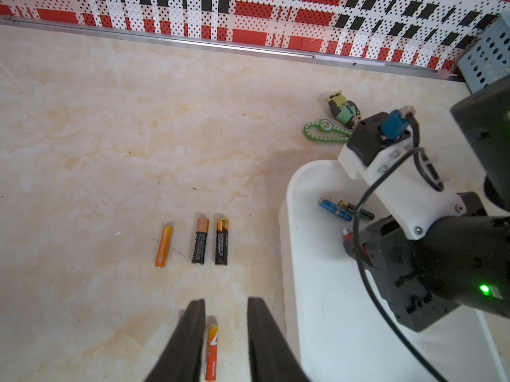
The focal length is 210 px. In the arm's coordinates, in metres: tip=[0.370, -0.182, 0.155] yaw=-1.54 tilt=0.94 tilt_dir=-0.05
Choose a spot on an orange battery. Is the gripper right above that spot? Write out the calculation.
Orange battery: pixel (211, 347)
Spot straight below the gripper: (209, 306)
Error right in the image ≈ 0.002 m
Error up in the image ≈ -0.033 m
Image right, in the arm's axes = (cos(yaw), sin(yaw)) = (cos(-1.54), sin(-1.54)) = (0.031, -1.000)
Image up, in the arm's axes = (-sin(yaw), cos(yaw)) = (1.000, 0.031)
Move = error right × image right + error up × image up = 0.002 × (0.031, -1.000) + (-0.033) × (1.000, 0.031) = (-0.033, -0.003) m
Target = tip + move = (0.370, -0.182) + (-0.033, -0.003) = (0.337, -0.185) m
Distance to move = √((-0.033)² + (-0.003)²) = 0.033 m
Lined up (within 0.02 m)? 0.033 ≥ 0.02, so no
